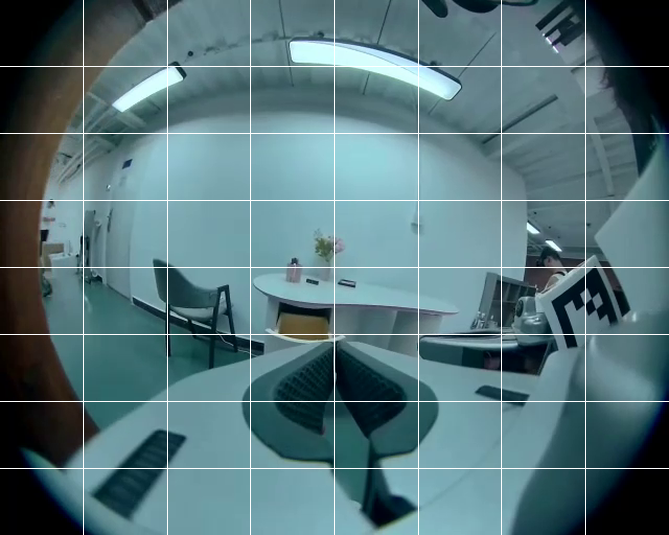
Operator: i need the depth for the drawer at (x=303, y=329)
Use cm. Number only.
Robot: 77
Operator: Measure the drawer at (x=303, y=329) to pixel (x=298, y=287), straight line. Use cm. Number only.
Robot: 22
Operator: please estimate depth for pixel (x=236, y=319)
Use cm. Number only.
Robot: 128
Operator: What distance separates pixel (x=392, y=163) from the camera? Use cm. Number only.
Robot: 125
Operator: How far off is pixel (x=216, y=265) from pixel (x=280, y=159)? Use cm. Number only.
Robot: 111
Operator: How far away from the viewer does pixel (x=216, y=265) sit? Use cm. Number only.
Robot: 124
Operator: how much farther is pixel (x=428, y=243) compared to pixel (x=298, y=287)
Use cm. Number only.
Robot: 51
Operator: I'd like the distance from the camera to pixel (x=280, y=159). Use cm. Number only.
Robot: 121
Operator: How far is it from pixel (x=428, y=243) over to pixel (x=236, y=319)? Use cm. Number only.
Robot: 187
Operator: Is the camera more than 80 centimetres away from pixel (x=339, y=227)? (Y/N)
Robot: Y
